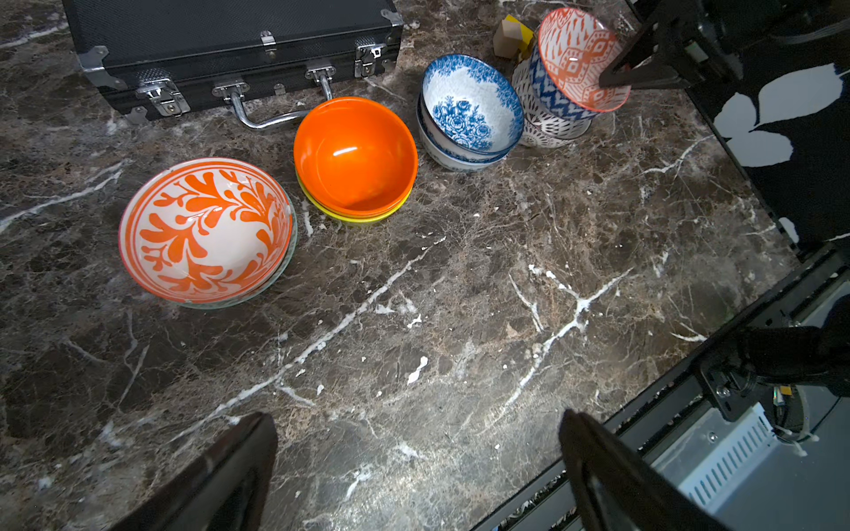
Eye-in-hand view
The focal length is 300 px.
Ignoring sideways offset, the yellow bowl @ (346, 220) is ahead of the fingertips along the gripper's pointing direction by 19.1 cm.
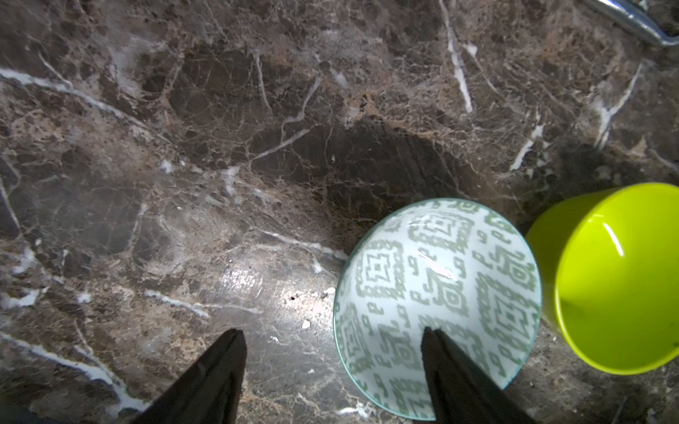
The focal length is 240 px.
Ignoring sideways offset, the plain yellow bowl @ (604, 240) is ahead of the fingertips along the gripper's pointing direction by 9.2 cm.
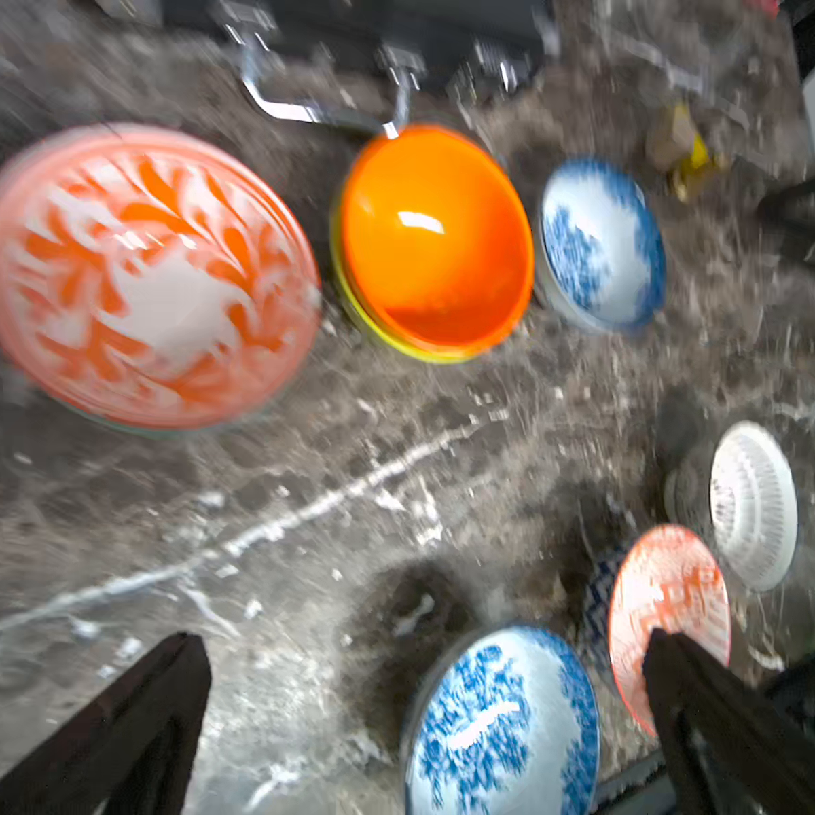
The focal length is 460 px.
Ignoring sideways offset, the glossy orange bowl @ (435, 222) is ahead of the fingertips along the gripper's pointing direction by 22.1 cm.
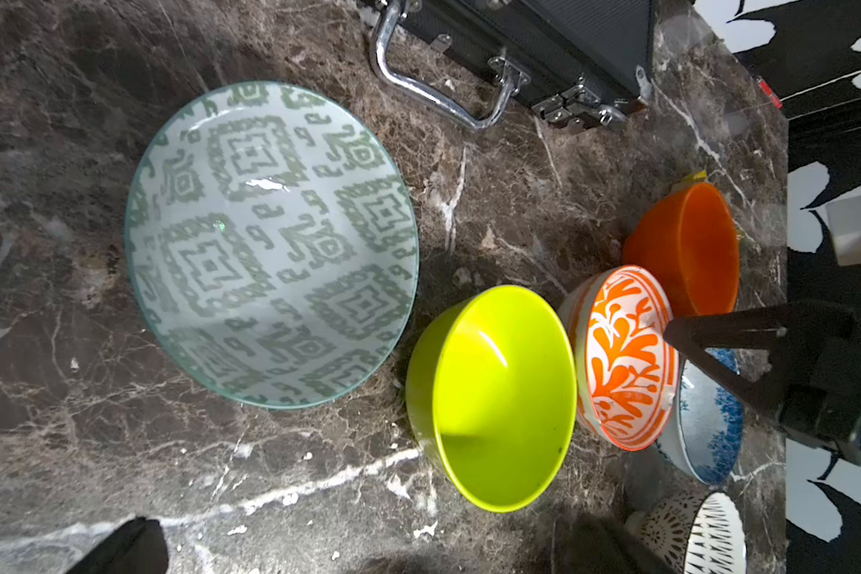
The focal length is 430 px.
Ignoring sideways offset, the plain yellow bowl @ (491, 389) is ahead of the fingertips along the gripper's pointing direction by 16.0 cm.
